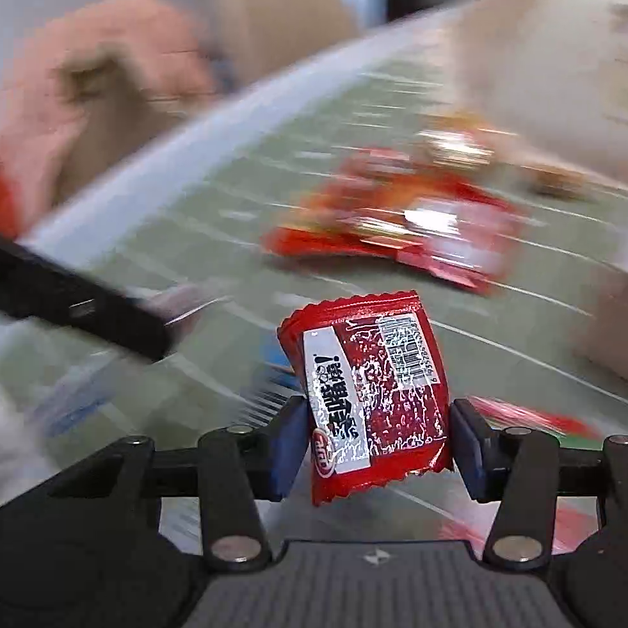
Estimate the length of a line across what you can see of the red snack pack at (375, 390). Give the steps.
Physical size ≈ 3.6 cm
Edge pixels: (311, 405), (444, 376)
Size in pixels = √((444 - 311)² + (405 - 376)²) = 136 px
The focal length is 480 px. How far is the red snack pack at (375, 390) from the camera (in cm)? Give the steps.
Depth = focal length · physical size / size in pixels = 480 · 3.6 / 136 = 12.7 cm
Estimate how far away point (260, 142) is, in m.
0.45
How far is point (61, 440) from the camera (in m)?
0.23
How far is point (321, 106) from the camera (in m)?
0.50
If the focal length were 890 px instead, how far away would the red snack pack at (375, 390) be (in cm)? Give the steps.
Depth = focal length · physical size / size in pixels = 890 · 3.6 / 136 = 23.6 cm
